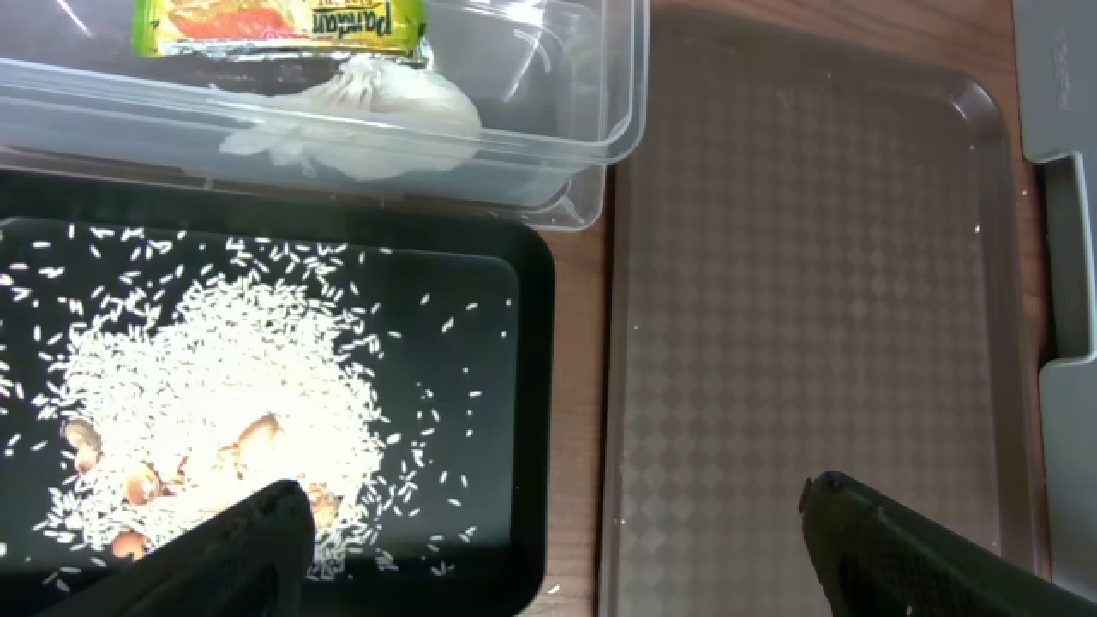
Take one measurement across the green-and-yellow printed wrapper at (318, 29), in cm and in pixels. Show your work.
Real span ≈ 13.4 cm
Edges: (134, 29), (424, 29)
Span in the image = 424 − 134 = 290 px
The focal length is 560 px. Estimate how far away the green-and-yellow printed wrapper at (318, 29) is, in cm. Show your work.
Distance = focal length × real span ÷ span in the image = 560 × 13.4 ÷ 290 = 25.9 cm
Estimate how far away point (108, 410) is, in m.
0.254
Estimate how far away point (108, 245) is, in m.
0.263
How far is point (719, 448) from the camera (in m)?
0.327
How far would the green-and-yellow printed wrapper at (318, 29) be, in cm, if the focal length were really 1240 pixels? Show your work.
Distance = focal length × real span ÷ span in the image = 1240 × 13.4 ÷ 290 = 57.3 cm
